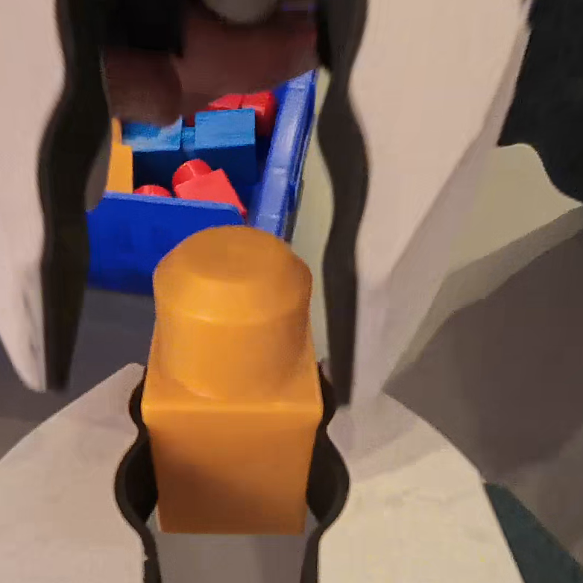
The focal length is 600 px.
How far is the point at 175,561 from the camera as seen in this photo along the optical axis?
0.283 m

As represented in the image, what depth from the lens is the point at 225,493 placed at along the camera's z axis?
10.8 cm

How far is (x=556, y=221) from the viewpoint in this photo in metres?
0.404

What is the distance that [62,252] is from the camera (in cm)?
8.7

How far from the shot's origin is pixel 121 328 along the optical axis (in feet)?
1.180

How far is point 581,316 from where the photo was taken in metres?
0.368

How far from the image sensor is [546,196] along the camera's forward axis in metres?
0.413
